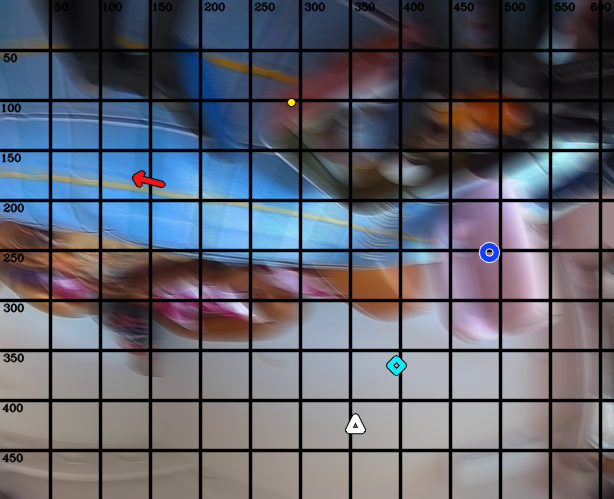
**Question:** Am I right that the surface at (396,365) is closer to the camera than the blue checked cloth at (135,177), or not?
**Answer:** no

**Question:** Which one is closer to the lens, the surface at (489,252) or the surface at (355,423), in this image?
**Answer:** surface at (489,252)

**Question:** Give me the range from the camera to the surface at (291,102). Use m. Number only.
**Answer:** 0.16

